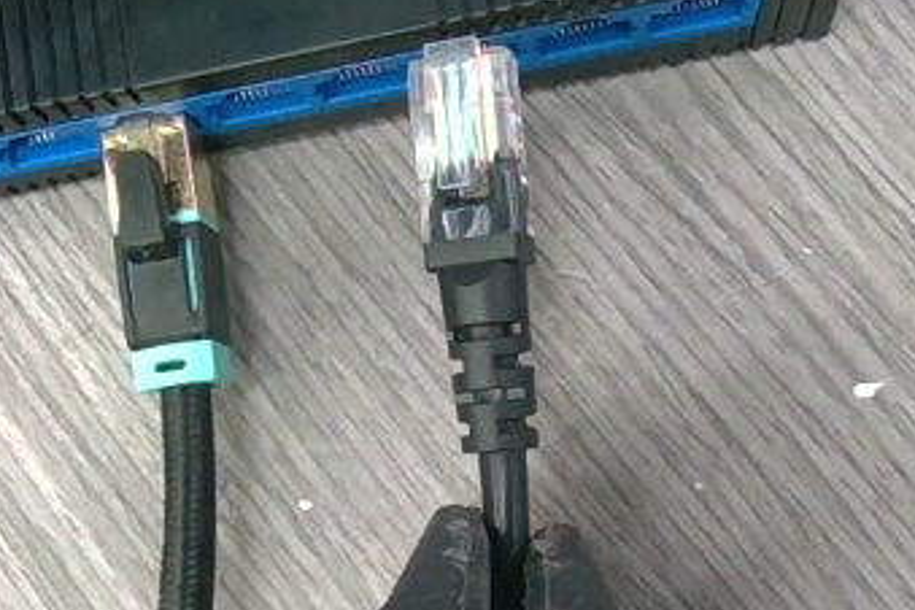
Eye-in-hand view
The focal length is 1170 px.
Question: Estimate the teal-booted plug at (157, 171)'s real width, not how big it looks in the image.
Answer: 1.3 centimeters

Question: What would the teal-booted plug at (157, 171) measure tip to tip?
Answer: 3.4 centimeters

